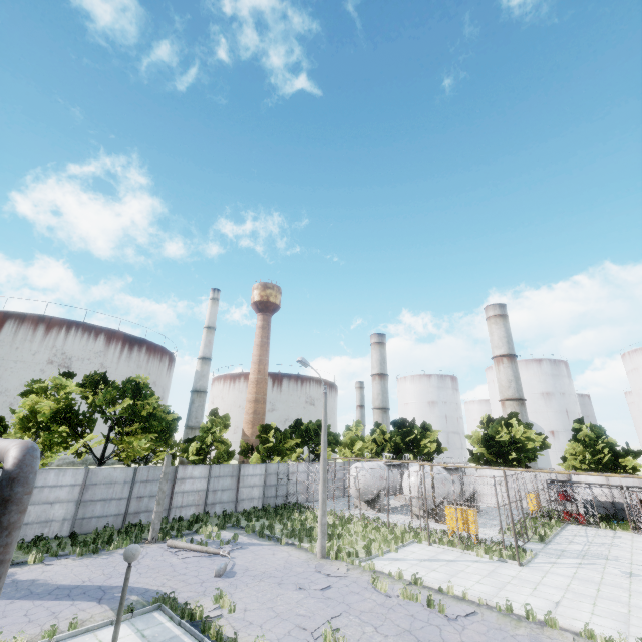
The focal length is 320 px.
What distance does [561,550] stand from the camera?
1933cm

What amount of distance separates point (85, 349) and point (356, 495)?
72559 millimetres

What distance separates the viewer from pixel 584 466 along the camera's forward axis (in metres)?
32.5

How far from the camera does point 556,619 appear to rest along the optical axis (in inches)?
419

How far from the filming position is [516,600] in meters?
12.6

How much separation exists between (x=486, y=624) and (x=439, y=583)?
11.4 feet

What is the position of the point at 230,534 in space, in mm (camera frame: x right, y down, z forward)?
(-5873, 13790, 20766)

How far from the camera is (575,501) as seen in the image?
92.3 feet

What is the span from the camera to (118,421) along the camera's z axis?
23.1m

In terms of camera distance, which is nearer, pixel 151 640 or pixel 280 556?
pixel 151 640

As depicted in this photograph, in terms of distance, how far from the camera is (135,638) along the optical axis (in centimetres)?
951

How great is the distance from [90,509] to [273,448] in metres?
16.4

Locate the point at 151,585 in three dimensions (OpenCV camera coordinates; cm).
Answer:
(-688, 1076, 1306)

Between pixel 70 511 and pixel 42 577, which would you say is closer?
pixel 42 577

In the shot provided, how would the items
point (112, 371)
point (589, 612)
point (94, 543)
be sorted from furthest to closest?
point (112, 371)
point (94, 543)
point (589, 612)

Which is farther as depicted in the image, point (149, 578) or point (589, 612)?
point (149, 578)

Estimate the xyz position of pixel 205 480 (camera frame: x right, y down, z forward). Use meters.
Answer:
(-9.37, 12.94, 25.95)

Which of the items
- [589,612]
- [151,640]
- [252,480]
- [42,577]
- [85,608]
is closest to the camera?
[151,640]

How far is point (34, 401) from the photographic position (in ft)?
82.3

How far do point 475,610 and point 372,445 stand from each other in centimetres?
3556

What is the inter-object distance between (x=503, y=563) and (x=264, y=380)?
197 feet

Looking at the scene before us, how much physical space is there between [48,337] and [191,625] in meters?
81.5

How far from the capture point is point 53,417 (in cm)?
2031
